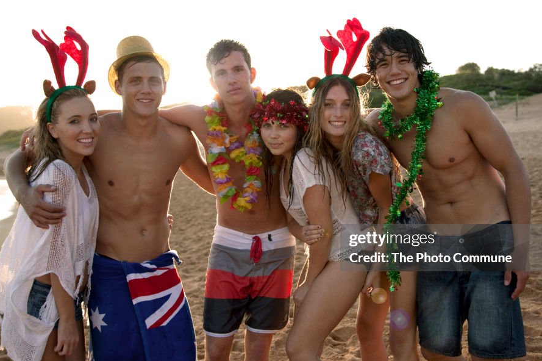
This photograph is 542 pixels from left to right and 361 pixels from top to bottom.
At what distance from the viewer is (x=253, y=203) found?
11.6 ft

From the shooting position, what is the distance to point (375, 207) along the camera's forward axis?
3.06 meters

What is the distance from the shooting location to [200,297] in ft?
19.4

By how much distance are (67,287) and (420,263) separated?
7.44ft

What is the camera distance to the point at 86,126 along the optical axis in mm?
2973

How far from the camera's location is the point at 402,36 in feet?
10.3

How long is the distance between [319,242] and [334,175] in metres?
0.44

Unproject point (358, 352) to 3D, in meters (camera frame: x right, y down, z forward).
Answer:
(0.81, 1.59, 4.25)

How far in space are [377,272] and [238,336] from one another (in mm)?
2512

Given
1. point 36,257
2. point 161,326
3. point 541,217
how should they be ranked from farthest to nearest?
point 541,217 → point 161,326 → point 36,257

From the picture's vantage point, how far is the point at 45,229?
2759 millimetres

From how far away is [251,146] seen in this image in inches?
142

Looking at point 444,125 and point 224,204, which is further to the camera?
point 224,204

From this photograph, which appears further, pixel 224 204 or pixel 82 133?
pixel 224 204

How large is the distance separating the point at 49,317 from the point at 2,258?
1.62ft

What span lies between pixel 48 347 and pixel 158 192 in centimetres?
124

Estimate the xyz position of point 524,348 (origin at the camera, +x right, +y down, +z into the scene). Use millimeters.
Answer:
(1508, 1001, 2713)

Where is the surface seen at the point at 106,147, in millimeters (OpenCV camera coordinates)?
(-1216, -246, 3414)

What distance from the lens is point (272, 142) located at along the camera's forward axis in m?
3.21

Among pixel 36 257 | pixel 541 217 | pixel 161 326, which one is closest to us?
pixel 36 257

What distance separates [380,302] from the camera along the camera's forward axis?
3.00 m

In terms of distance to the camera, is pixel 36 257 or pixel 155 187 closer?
pixel 36 257

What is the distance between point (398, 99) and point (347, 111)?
1.44 feet
